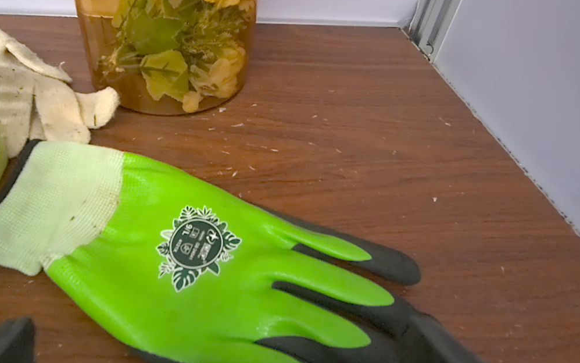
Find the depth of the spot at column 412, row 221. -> 28.6 cm.
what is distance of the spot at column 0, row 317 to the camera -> 18.2 cm.
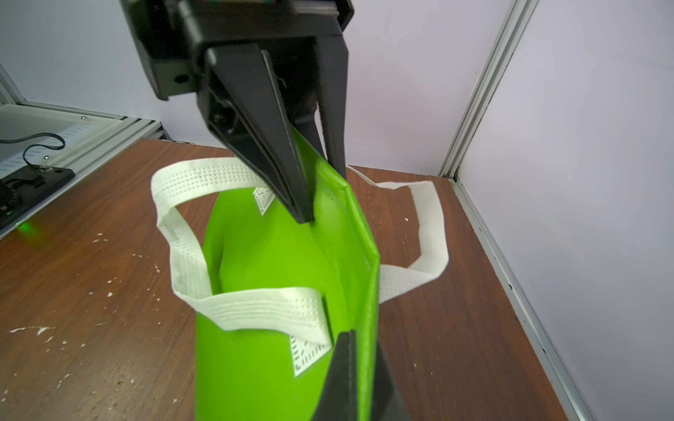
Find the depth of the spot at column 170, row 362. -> 25.0 cm.
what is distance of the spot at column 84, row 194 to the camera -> 40.3 cm.
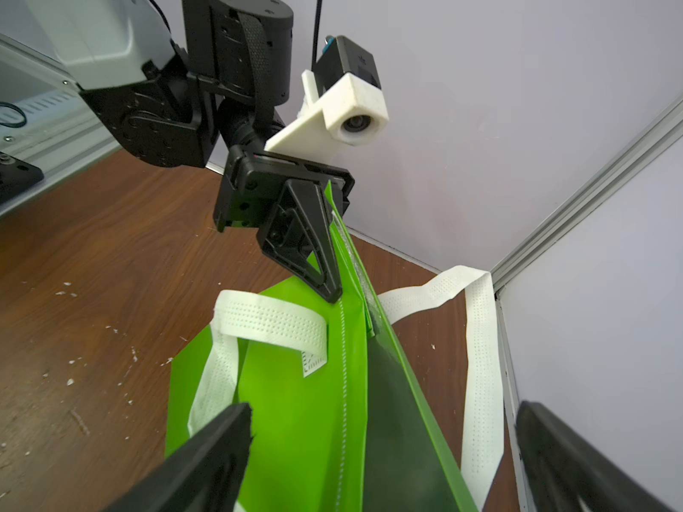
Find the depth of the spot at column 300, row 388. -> 17.7 cm.
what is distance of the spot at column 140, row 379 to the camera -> 32.9 cm.
